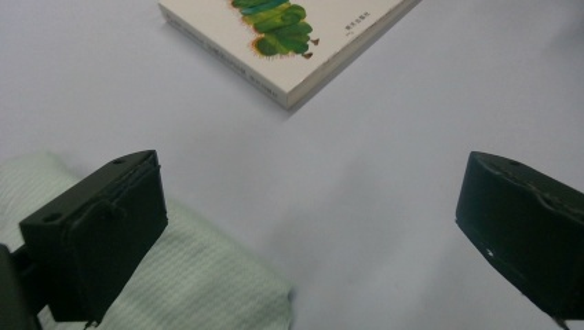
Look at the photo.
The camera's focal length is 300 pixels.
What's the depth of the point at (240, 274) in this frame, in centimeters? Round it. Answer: 14 cm
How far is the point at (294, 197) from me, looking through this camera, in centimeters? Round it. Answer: 16 cm
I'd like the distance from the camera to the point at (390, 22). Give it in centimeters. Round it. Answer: 22 cm
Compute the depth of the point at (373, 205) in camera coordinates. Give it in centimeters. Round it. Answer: 16 cm
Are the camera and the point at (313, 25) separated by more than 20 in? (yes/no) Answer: no
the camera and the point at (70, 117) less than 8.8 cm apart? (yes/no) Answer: no
